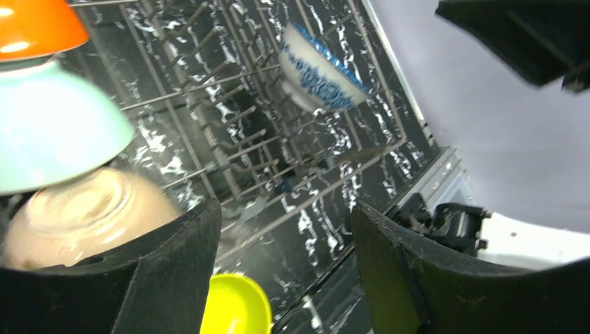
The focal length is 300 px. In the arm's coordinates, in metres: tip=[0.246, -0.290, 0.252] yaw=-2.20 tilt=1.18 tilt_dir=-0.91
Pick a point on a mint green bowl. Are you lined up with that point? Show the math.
Mint green bowl: at (66, 130)
Spot straight below the gripper: (170, 221)
Gap right in the picture ~ -0.100 m
Gap up in the picture ~ 0.052 m
Picture right, in the arm's axes = (cos(yaw), sin(yaw)) = (cos(-2.20), sin(-2.20)) = (-0.589, -0.808)
Picture up, in the arm's axes = (-sin(yaw), cos(yaw)) = (0.808, -0.589)
Move = gap right * picture right + gap up * picture up = -0.100 * (-0.589, -0.808) + 0.052 * (0.808, -0.589) = (0.101, 0.050) m
New position = tip + move = (0.246, -0.290) + (0.101, 0.050) = (0.347, -0.240) m
Length of the move = sqrt(0.101**2 + 0.050**2) = 0.113 m
Lined up (within 0.02 m)? 0.113 >= 0.02, so no
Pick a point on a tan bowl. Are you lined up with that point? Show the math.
Tan bowl: at (89, 213)
Spot straight below the gripper: (170, 221)
Gap right in the picture ~ -0.080 m
Gap up in the picture ~ -0.002 m
Picture right, in the arm's axes = (cos(yaw), sin(yaw)) = (cos(-2.20), sin(-2.20)) = (-0.589, -0.808)
Picture up, in the arm's axes = (-sin(yaw), cos(yaw)) = (0.808, -0.589)
Move = gap right * picture right + gap up * picture up = -0.080 * (-0.589, -0.808) + (-0.002) * (0.808, -0.589) = (0.046, 0.066) m
New position = tip + move = (0.246, -0.290) + (0.046, 0.066) = (0.292, -0.224) m
Length of the move = sqrt(0.046**2 + 0.066**2) = 0.080 m
Lined up (within 0.02 m)? 0.080 >= 0.02, so no
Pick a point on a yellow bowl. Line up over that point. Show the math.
Yellow bowl: at (238, 314)
Spot straight below the gripper: (170, 221)
Gap right in the picture ~ 0.084 m
Gap up in the picture ~ -0.107 m
Picture right, in the arm's axes = (cos(yaw), sin(yaw)) = (cos(-2.20), sin(-2.20)) = (-0.589, -0.808)
Picture up, in the arm's axes = (-sin(yaw), cos(yaw)) = (0.808, -0.589)
Move = gap right * picture right + gap up * picture up = 0.084 * (-0.589, -0.808) + (-0.107) * (0.808, -0.589) = (-0.136, -0.005) m
New position = tip + move = (0.246, -0.290) + (-0.136, -0.005) = (0.110, -0.295) m
Length of the move = sqrt((-0.136)**2 + (-0.005)**2) = 0.136 m
Lined up before the move (within 0.02 m)? 0.136 >= 0.02, so no
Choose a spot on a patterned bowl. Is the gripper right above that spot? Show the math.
Patterned bowl: at (322, 86)
Spot straight below the gripper: (170, 221)
Gap right in the picture ~ 0.089 m
Gap up in the picture ~ 0.123 m
Picture right, in the arm's axes = (cos(yaw), sin(yaw)) = (cos(-2.20), sin(-2.20)) = (-0.589, -0.808)
Picture up, in the arm's axes = (-sin(yaw), cos(yaw)) = (0.808, -0.589)
Move = gap right * picture right + gap up * picture up = 0.089 * (-0.589, -0.808) + 0.123 * (0.808, -0.589) = (0.047, -0.144) m
New position = tip + move = (0.246, -0.290) + (0.047, -0.144) = (0.293, -0.434) m
Length of the move = sqrt(0.047**2 + (-0.144)**2) = 0.151 m
Lined up (within 0.02 m)? 0.151 >= 0.02, so no
